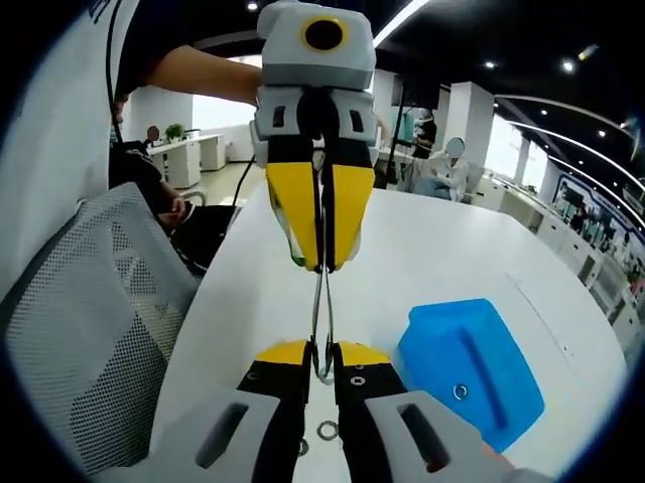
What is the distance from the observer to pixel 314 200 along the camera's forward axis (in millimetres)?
93

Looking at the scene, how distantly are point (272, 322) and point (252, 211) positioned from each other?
0.956 ft

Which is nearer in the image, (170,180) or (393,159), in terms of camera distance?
(393,159)

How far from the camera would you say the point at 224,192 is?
2551 mm

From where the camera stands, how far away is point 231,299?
0.234m

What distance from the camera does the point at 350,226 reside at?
9.3 centimetres

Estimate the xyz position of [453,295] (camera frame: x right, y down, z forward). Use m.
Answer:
(0.196, 0.075, 0.277)

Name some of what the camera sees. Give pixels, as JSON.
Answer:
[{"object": "table", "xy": [323, 465]}, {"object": "metal tweezers", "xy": [321, 313]}]

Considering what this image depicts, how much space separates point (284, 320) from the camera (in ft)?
0.722

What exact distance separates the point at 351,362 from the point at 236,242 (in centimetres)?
30.3

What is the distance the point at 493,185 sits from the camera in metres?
2.308

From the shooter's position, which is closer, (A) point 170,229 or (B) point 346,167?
(B) point 346,167

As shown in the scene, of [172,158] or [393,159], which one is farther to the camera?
[172,158]

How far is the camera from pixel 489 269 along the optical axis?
0.348 m

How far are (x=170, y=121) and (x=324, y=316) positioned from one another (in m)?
5.231

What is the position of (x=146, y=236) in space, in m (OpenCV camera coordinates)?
(-0.199, -0.011, 0.178)

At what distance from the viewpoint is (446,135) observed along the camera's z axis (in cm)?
337.4

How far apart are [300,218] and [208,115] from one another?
4.851 metres
